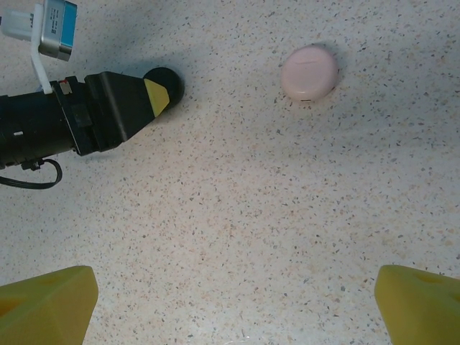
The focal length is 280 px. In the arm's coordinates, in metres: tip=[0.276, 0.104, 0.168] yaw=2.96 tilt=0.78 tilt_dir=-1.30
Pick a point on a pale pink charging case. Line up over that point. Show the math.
Pale pink charging case: pixel (309, 72)
Going straight down, the gripper lands at: (310, 255)
Offset right in the image: about 0.015 m
Offset up in the image: about 0.152 m
Image right, in the arm's axes = (cos(yaw), sin(yaw)) = (cos(2.96), sin(2.96)) = (-0.984, 0.181)
Image up, in the arm's axes = (-sin(yaw), cos(yaw)) = (-0.181, -0.984)
Move = offset right * image right + offset up * image up = 0.015 * (-0.984, 0.181) + 0.152 * (-0.181, -0.984) = (-0.042, -0.147) m
New position = tip + move = (0.276, 0.104) + (-0.042, -0.147) = (0.234, -0.043) m
Length of the move = sqrt((-0.042)^2 + (-0.147)^2) = 0.153 m
Lined up already (within 0.02 m)? 0.153 >= 0.02, so no
